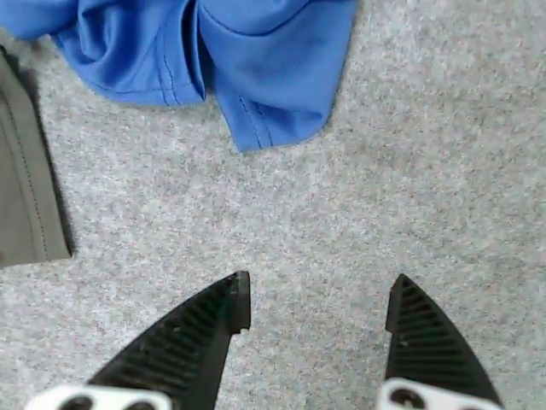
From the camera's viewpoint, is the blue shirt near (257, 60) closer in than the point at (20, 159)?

Yes.

